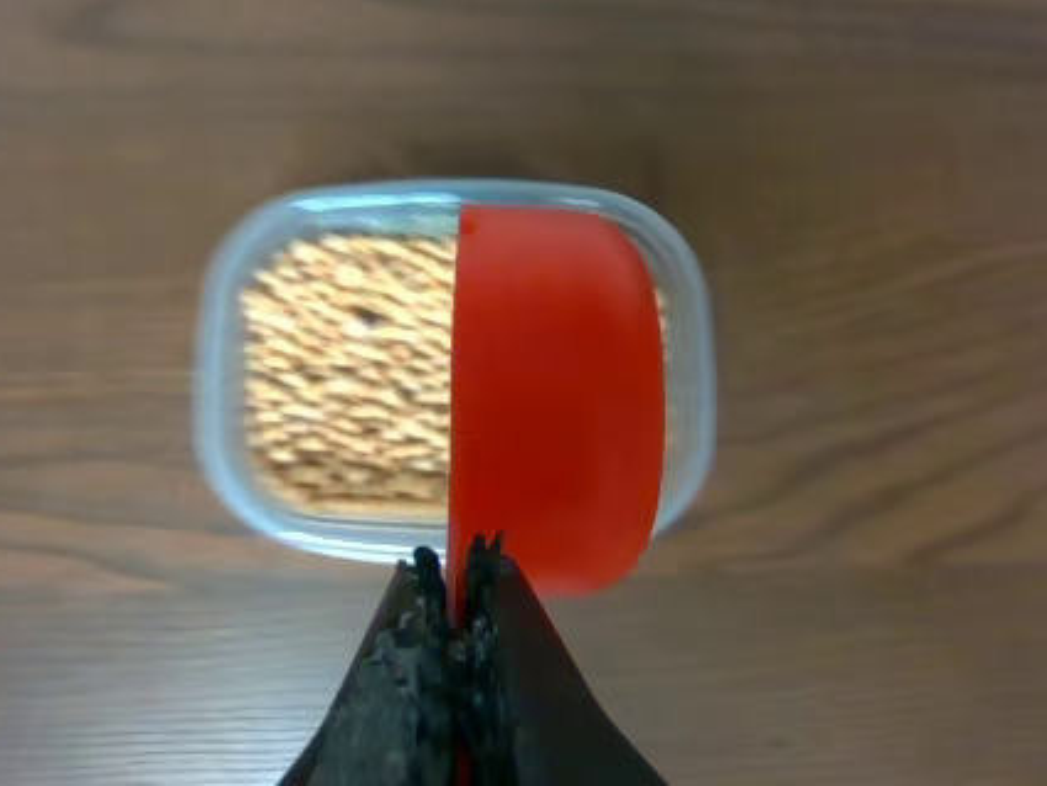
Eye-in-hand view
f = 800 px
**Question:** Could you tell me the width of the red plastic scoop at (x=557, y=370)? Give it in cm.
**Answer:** 3.0 centimetres

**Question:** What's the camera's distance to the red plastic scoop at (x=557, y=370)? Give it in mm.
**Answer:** 106 millimetres

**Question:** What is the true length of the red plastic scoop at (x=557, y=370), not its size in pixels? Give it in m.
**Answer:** 0.056 metres

